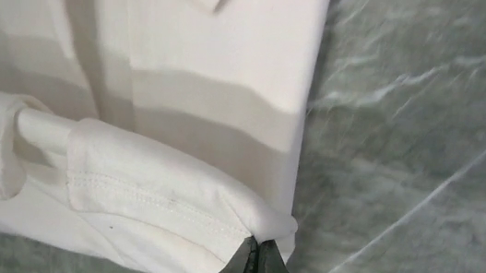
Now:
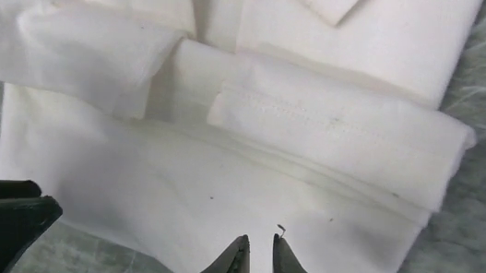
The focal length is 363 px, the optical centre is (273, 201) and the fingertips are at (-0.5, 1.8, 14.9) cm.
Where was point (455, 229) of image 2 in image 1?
[350, 184]
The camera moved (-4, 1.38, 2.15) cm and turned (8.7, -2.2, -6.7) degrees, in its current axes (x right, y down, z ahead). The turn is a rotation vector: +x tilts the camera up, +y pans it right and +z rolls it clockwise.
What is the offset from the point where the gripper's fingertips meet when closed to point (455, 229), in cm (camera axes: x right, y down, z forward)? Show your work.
Same point in image 1: (350, 184)
Lens distortion: small
With the camera's turn undone = (350, 184) rotated by (-8.7, 2.2, 6.7) degrees = (363, 249)
Shift in x = 363 - 455 = -92 px
Pixels from centre = 363 - 273 = 90 px
Depth = (focal length × move right - pixels from centre × move ahead) / shift = (363 × (-4) - 90 × 2.15) / (-92) = (-1452 - 193.5) / (-92) = -1645.5 / (-92) = 17.9 cm
Right of the camera = (x - centre x) × depth / focal length = (455 - 273) × 17.9 / 363 = 9.0 cm
Down from the camera = (y - centre y) × depth / focal length = (229 - 201) × 17.9 / 363 = 1.4 cm
From the fingertips = (right, down, depth) - fingertips = (9.0, 1.4, 17.9) - (-0.5, 1.8, 14.9) = (9.5, -0.4, 3.0) cm
If I closed now, would that point be between the fingertips? no
